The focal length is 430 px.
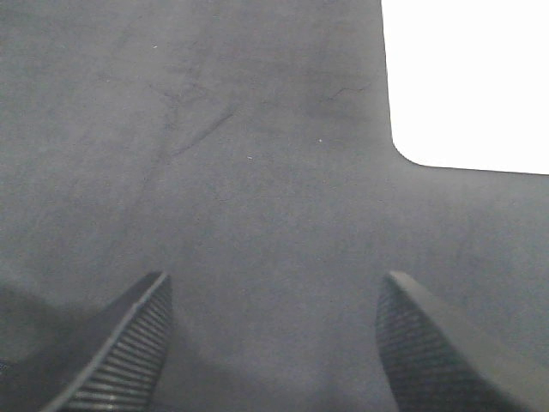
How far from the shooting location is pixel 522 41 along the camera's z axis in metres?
0.50

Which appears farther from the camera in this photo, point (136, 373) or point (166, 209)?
point (166, 209)

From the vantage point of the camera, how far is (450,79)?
46.7 centimetres

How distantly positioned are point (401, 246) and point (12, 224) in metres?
0.33

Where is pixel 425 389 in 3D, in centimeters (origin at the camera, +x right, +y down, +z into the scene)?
(3.2, 4.2, 9.2)

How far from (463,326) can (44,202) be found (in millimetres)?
373

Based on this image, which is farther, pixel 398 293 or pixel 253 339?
pixel 253 339

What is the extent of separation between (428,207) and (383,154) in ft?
0.22

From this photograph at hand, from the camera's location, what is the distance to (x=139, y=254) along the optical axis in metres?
0.35

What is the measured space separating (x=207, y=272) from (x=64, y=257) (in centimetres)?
11.5

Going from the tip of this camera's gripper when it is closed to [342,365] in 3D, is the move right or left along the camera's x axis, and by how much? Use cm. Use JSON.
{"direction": "right", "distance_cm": 4.8}

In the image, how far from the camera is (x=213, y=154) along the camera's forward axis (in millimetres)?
408

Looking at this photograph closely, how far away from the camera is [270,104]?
44.4cm

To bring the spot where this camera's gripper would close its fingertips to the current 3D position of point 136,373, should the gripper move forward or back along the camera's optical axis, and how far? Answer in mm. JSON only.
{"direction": "back", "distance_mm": 26}

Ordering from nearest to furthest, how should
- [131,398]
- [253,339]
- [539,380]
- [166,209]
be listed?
1. [539,380]
2. [131,398]
3. [253,339]
4. [166,209]

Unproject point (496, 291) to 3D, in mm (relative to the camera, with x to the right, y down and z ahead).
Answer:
(172, 78, 336)

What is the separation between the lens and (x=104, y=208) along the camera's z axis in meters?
0.37

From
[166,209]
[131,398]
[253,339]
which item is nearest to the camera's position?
[131,398]

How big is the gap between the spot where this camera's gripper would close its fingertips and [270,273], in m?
0.23

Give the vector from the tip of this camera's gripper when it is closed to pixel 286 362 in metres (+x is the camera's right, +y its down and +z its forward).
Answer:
(0.008, 0.091, 0.186)

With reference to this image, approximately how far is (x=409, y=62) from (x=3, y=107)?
430 millimetres

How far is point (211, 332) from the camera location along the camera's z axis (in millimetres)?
317

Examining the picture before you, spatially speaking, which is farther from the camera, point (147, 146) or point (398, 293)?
point (147, 146)

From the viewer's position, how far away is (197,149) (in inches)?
16.14

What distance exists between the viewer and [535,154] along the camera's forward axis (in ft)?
1.34

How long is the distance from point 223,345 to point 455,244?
20.4 centimetres

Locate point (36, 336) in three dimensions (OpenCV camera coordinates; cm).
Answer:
(-17.3, 10.6, 31.5)
